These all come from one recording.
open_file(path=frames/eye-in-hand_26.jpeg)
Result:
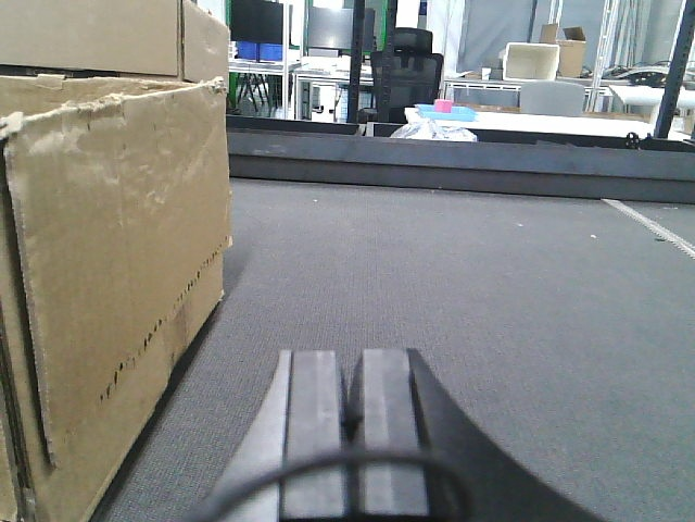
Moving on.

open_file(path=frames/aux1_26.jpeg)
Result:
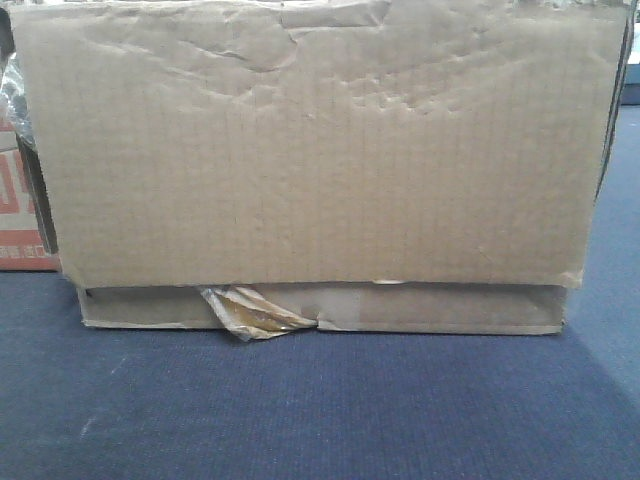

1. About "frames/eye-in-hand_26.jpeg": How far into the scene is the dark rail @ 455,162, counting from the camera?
920 millimetres
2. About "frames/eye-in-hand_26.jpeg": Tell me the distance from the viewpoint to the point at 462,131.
1700 millimetres
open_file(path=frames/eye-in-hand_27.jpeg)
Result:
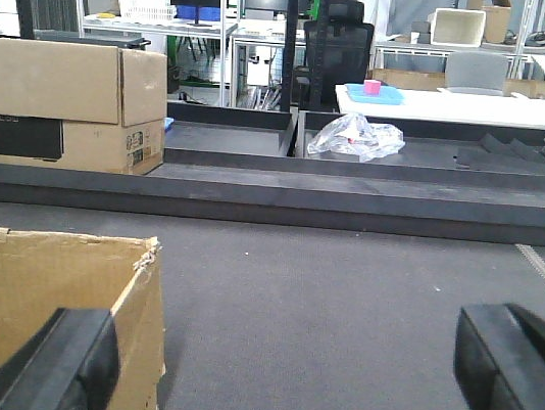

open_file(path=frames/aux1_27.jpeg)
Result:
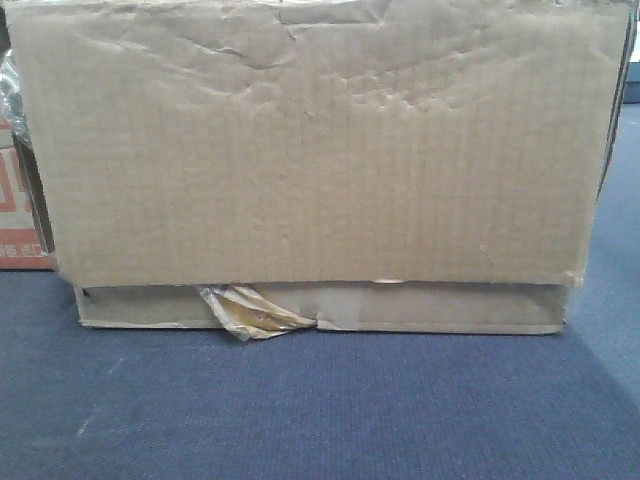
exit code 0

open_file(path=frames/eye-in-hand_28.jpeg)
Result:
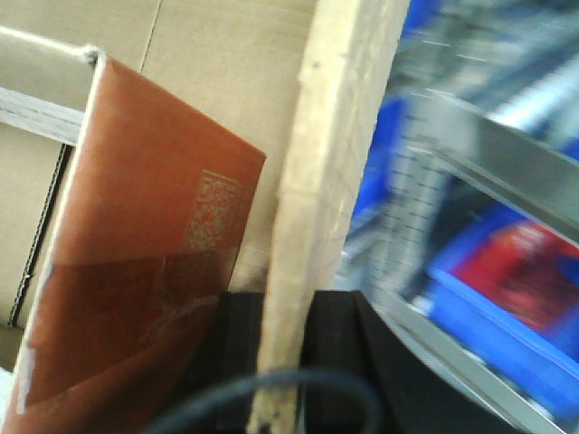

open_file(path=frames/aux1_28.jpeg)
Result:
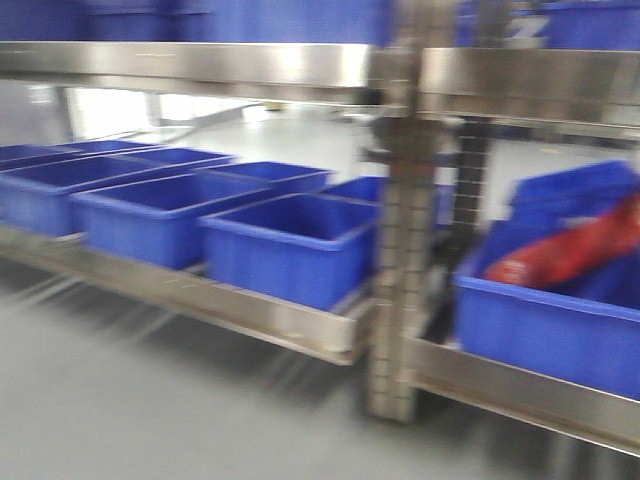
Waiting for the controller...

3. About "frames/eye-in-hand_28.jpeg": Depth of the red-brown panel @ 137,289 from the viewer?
148 millimetres
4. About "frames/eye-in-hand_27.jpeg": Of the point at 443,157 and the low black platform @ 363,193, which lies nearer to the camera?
The low black platform @ 363,193
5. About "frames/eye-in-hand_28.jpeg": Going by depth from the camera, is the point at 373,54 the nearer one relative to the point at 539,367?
Yes
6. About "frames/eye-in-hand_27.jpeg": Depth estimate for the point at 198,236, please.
889 millimetres
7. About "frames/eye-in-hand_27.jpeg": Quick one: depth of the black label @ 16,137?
946 millimetres
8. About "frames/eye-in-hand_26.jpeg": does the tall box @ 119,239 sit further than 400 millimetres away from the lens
No
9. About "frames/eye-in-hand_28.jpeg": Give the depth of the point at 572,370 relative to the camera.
743 millimetres
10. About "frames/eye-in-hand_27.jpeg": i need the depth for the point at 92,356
89 millimetres
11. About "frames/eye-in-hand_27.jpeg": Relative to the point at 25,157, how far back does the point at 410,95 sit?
1499 millimetres
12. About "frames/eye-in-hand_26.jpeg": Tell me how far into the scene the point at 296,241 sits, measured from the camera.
666 millimetres
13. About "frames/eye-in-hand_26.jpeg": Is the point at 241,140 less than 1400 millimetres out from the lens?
Yes
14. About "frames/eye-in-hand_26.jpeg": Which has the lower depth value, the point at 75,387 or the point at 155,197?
The point at 75,387
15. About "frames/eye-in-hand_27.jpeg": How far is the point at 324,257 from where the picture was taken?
845 millimetres
